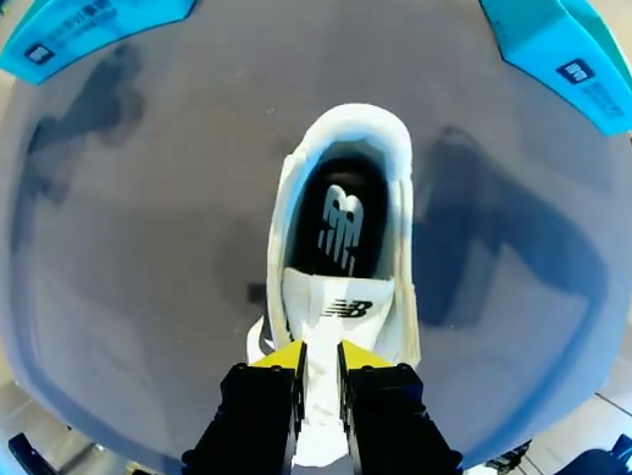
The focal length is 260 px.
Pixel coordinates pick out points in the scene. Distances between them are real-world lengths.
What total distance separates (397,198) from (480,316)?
19.9 cm

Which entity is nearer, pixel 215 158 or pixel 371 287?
pixel 371 287

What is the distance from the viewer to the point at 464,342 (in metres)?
0.226

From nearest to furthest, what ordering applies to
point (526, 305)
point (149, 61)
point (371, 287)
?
point (371, 287), point (149, 61), point (526, 305)

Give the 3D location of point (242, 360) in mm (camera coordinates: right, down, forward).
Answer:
(-70, 115, 215)

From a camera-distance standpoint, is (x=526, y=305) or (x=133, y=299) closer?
(x=133, y=299)

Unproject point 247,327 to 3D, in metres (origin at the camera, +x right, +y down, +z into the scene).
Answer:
(-0.062, 0.080, 0.214)

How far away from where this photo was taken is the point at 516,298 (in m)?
0.228

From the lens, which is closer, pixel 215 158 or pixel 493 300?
pixel 215 158

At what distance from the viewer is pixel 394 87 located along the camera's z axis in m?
0.211

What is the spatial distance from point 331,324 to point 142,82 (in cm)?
30.3

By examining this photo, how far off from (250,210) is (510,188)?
0.272 m

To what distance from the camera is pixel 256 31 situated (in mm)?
201

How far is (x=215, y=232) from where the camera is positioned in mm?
209

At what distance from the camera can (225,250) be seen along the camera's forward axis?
0.691 feet

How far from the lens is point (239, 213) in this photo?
21.0cm

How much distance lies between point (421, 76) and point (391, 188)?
18.0 cm

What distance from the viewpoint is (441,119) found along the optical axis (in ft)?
0.704

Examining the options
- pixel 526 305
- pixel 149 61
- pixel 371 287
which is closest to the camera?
pixel 371 287

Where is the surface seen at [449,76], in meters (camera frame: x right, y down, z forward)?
(0.144, -0.178, 0.213)

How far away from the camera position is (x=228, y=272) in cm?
21.2

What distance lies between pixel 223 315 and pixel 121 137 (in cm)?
21.6

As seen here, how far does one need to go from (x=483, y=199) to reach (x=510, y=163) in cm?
6.7
